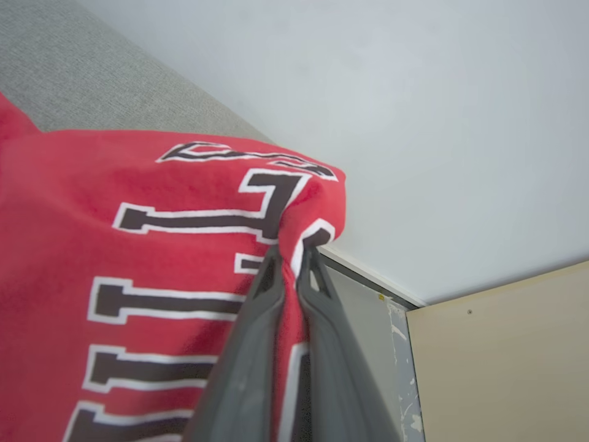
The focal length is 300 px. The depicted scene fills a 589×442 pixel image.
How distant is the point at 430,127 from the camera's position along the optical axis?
495 millimetres

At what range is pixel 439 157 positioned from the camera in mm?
535

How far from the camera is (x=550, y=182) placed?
1.793 ft

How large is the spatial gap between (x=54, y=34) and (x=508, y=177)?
2.158 ft

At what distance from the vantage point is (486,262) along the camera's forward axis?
0.76m

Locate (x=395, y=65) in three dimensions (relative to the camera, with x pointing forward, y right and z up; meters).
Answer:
(0.434, 0.141, 0.217)

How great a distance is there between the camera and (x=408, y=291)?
90.5cm

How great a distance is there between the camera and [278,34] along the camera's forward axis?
418 mm

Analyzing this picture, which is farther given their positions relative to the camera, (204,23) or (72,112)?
(204,23)

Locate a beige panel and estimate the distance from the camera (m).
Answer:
(553, 355), 0.543 m

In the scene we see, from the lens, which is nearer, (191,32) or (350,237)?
(191,32)

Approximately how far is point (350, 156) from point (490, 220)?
0.36 m

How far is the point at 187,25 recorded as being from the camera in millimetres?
418

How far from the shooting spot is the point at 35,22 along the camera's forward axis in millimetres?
218

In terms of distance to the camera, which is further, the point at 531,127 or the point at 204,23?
the point at 531,127

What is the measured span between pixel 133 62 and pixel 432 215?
1.924ft

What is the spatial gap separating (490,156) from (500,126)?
5.8cm

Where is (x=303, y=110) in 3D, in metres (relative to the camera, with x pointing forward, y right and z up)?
(0.496, 0.014, 0.177)
